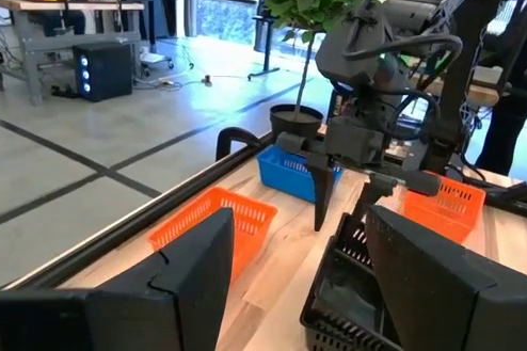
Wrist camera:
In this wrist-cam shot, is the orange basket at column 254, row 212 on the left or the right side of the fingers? Left
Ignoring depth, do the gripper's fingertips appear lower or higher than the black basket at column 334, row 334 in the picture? Higher
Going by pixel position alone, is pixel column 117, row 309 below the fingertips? Yes
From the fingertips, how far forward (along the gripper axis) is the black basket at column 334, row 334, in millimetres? 158 mm
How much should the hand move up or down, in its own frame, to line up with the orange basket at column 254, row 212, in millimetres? Down: 192 mm
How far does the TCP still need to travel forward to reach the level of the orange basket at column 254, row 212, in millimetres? 364 mm
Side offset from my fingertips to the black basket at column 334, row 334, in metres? Right: 0.053 m
